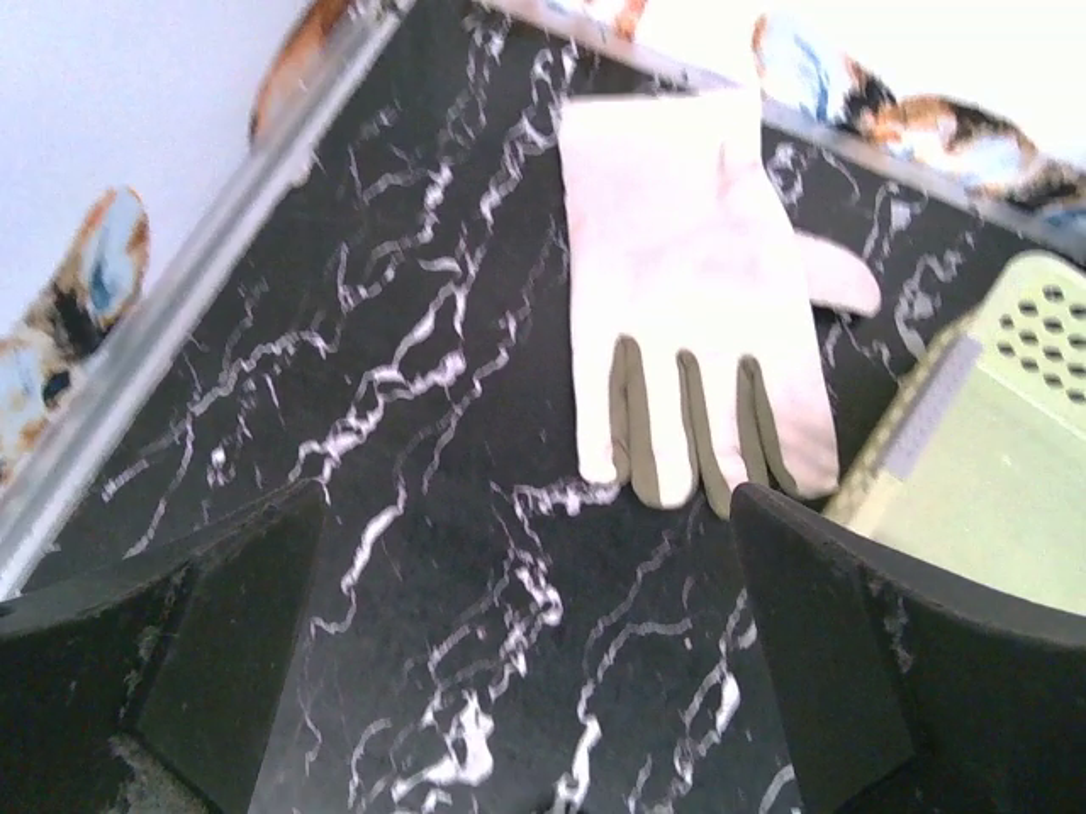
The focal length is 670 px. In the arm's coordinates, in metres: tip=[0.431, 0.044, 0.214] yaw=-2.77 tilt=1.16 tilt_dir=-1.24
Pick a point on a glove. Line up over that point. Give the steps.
Glove: pixel (696, 284)
Going straight down, the gripper lands at: (492, 562)
Error right in the picture ≈ 0.114 m
Error up in the picture ≈ 0.157 m
Picture right, in the arm's axes = (cos(yaw), sin(yaw)) = (cos(-2.77), sin(-2.77)) = (-0.932, -0.363)
Picture up, in the arm's axes = (-sin(yaw), cos(yaw)) = (0.363, -0.932)
Move = error right × picture right + error up × picture up = 0.114 × (-0.932, -0.363) + 0.157 × (0.363, -0.932) = (-0.049, -0.188) m
New position = tip + move = (0.431, 0.044) + (-0.049, -0.188) = (0.382, -0.144) m
Distance to move = √((-0.049)² + (-0.188)²) = 0.194 m
Lined up already (within 0.02 m)? 0.194 ≥ 0.02, so no
